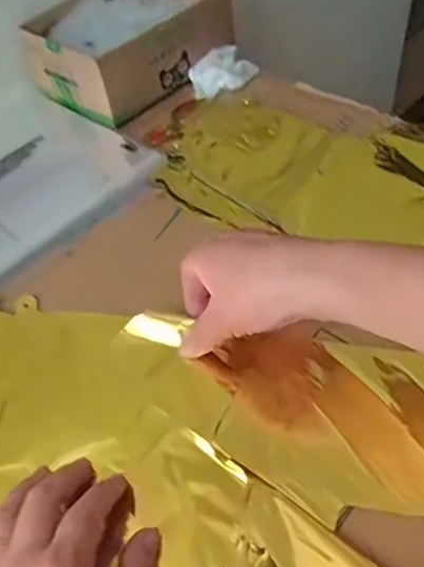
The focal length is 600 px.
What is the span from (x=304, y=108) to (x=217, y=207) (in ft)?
0.54

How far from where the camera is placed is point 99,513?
0.32m

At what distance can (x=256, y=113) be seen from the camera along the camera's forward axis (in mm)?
584

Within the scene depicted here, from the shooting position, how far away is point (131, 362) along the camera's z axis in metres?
0.41

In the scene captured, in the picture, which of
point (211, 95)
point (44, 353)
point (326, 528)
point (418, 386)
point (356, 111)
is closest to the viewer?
point (326, 528)

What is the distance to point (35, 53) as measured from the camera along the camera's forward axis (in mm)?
610

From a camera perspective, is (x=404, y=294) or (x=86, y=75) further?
(x=86, y=75)

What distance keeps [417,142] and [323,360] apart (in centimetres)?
24.9

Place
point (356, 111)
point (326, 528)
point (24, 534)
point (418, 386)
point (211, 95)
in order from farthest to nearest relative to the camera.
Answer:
point (211, 95), point (356, 111), point (418, 386), point (326, 528), point (24, 534)

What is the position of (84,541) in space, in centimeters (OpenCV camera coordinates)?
(-6.4, 12.9, 29.5)

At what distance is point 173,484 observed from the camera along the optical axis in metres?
0.35

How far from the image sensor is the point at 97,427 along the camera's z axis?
1.262 feet

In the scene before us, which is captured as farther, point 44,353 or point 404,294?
point 44,353

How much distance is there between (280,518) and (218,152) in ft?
1.11

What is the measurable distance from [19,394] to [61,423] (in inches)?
1.59

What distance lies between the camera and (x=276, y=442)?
367 millimetres

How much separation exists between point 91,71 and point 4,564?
1.430 feet

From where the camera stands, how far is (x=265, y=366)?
0.41 m

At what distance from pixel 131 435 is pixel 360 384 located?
15.2 cm

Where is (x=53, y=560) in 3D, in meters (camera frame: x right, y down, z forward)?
(-0.075, 0.131, 0.278)

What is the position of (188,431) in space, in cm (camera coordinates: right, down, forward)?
(-1.5, 9.2, 37.2)

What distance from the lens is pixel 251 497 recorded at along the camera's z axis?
0.34 metres

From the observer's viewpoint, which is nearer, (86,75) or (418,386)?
(418,386)
